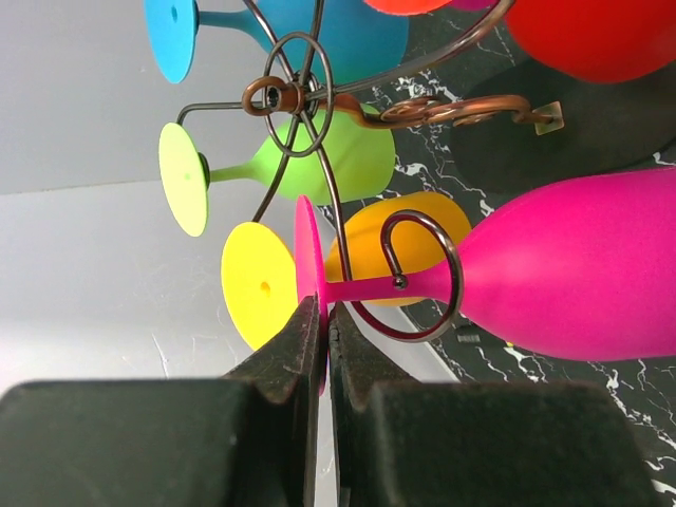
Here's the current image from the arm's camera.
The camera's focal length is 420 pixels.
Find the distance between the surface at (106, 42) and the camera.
486mm

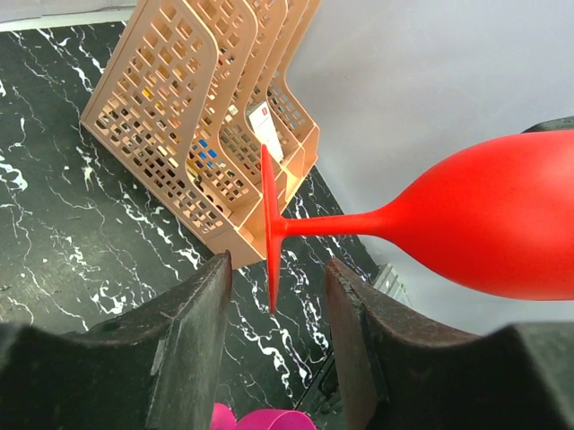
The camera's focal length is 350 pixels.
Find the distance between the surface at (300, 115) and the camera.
717mm

